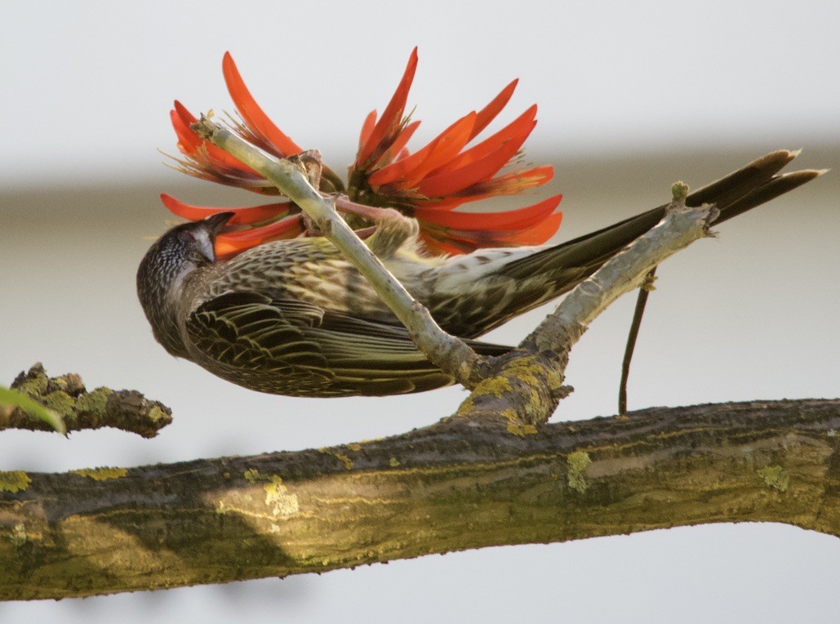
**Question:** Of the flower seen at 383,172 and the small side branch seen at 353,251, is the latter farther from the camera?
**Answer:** No.

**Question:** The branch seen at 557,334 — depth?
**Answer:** Approximately 668mm.

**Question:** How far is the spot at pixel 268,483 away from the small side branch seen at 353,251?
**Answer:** Approximately 104mm.

